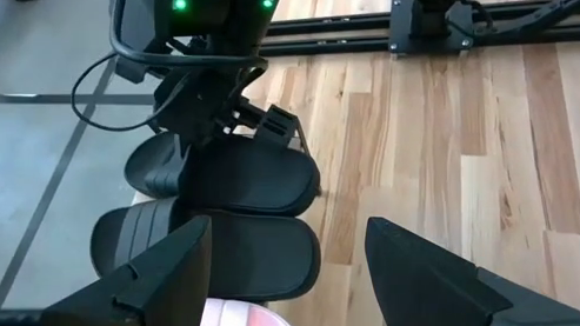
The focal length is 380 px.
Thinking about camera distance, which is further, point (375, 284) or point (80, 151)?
point (80, 151)

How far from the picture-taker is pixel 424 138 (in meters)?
0.586

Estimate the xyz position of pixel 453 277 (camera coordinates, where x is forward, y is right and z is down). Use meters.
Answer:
(0.072, 0.030, 0.021)

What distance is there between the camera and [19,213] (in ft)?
6.046

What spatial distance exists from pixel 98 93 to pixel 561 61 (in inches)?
86.56

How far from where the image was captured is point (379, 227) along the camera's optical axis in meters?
0.099

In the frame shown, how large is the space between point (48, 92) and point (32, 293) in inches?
50.31

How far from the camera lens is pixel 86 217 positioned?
173.8 centimetres

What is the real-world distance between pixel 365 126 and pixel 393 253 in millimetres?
543

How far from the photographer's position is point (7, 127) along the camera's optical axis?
7.203 feet

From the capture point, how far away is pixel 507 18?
25.89 inches

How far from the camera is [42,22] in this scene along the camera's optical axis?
268.9 cm

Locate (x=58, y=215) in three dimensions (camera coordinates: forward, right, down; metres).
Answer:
(1.780, -1.141, 0.260)

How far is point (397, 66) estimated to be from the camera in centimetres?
66.5

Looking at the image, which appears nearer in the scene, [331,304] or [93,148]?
[331,304]

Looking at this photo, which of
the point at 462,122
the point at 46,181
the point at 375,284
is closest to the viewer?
the point at 375,284

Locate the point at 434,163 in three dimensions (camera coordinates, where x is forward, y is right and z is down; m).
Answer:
(0.563, 0.207, 0.000)

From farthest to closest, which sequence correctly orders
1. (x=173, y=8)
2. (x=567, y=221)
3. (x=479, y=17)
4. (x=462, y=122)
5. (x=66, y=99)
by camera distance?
(x=66, y=99), (x=479, y=17), (x=462, y=122), (x=567, y=221), (x=173, y=8)

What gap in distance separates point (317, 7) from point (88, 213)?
59.61 inches

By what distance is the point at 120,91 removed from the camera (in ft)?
6.970

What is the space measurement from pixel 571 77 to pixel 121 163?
179.2 cm

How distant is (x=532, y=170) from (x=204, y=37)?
470 millimetres
